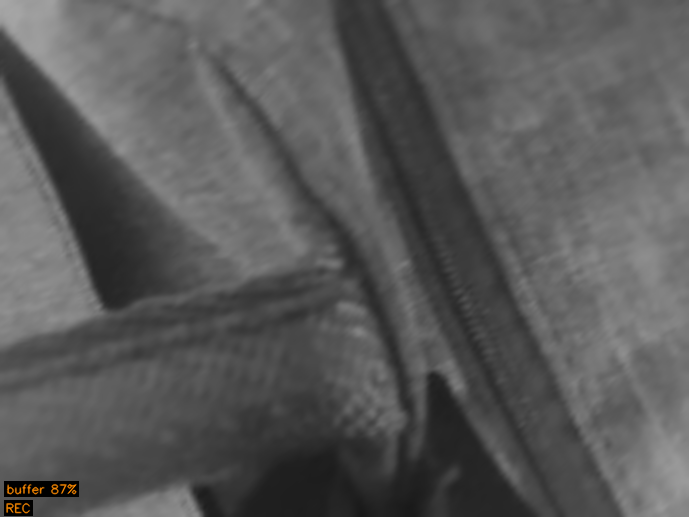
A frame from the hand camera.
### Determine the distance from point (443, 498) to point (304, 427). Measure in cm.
Approximately 1.4 centimetres.

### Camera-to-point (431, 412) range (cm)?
The camera is 10.4 centimetres from point (431, 412).

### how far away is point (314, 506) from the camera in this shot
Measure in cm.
I'd say 8.7 centimetres.

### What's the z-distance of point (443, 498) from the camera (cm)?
About 8.9 centimetres.

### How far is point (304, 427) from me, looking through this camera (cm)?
Roughly 9.0 centimetres from the viewpoint.

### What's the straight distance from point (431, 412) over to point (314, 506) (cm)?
approx 2.1 centimetres

